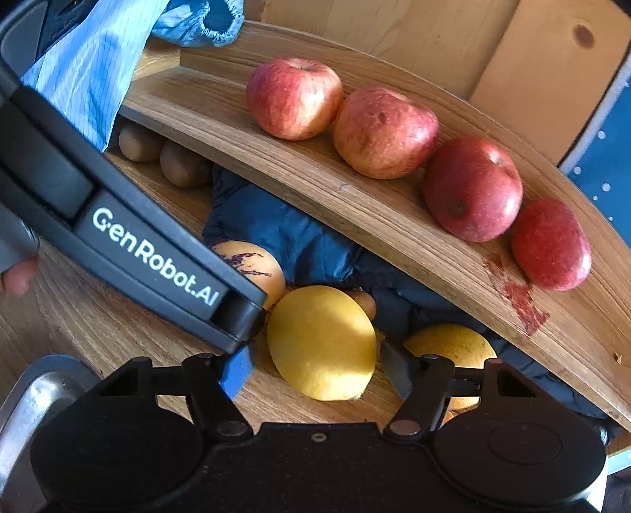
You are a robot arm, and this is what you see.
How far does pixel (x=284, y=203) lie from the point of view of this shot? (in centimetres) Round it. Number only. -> 17
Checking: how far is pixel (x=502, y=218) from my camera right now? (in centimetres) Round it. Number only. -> 15
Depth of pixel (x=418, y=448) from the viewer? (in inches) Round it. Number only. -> 2
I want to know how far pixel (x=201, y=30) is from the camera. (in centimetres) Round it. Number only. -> 17
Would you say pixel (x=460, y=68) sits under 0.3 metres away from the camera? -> yes
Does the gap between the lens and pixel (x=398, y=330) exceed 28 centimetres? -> no
